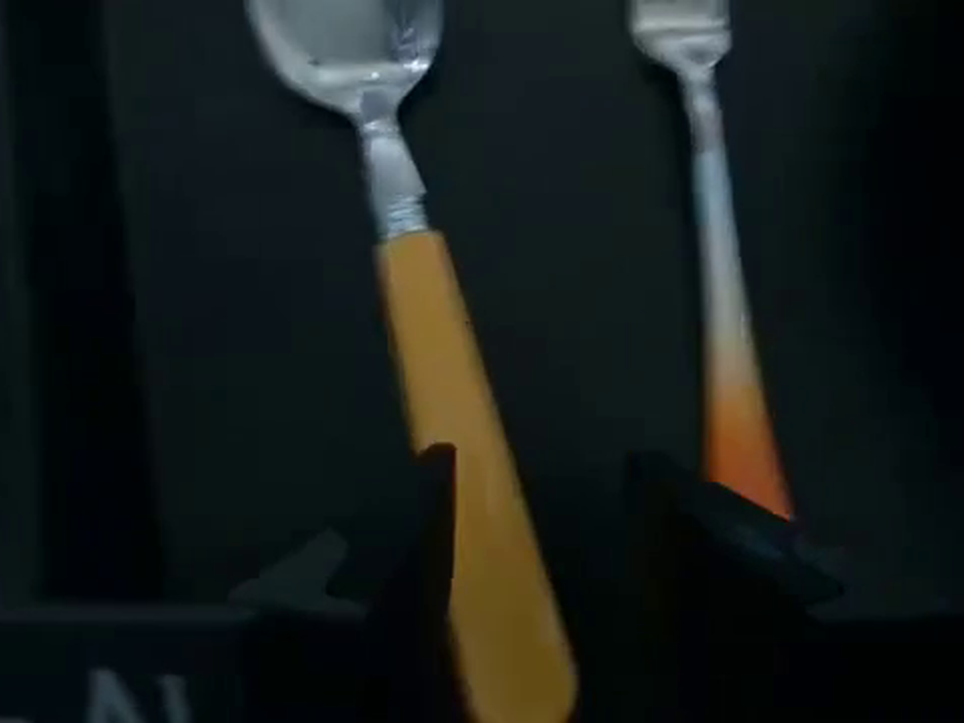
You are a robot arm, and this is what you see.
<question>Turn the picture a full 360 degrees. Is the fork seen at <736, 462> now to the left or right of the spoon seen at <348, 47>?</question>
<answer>right</answer>
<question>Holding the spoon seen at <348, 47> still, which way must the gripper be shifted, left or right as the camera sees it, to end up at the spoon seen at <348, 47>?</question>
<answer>left</answer>
